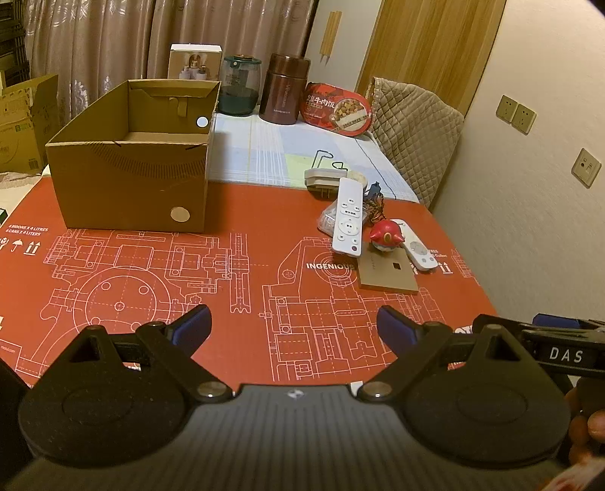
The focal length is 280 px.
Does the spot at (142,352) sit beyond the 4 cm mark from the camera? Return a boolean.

True

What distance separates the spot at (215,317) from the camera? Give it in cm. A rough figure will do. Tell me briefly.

The spot at (215,317) sits 28 cm from the camera.

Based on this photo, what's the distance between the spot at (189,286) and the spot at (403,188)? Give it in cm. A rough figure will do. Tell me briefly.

The spot at (189,286) and the spot at (403,188) sit about 51 cm from each other.

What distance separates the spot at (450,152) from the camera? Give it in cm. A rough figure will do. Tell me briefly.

Along the camera's viewing axis, the spot at (450,152) is 94 cm out.

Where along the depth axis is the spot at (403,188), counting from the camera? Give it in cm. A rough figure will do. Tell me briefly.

From the lens, the spot at (403,188) is about 60 cm away.

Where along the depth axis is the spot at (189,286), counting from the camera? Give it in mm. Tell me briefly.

In camera coordinates, the spot at (189,286) has a depth of 297 mm.

